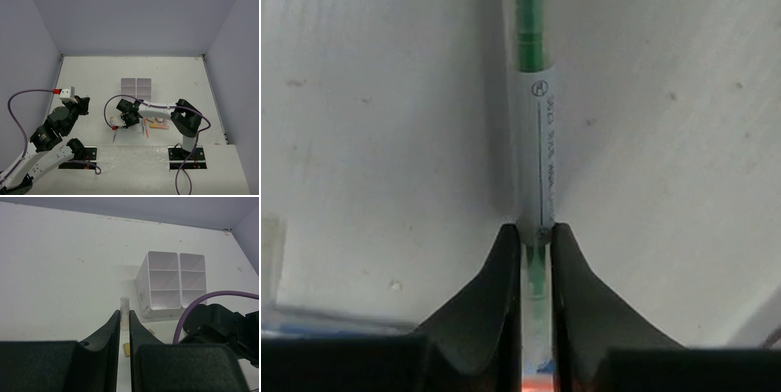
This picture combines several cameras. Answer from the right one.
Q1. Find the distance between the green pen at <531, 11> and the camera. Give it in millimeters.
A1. 113

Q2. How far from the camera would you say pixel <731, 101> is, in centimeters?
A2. 13.9

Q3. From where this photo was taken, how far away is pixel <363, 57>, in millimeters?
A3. 125

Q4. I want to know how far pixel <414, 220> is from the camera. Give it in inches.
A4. 6.2

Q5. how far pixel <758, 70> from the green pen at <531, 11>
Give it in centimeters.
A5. 5.9

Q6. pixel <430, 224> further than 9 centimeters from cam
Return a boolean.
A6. True

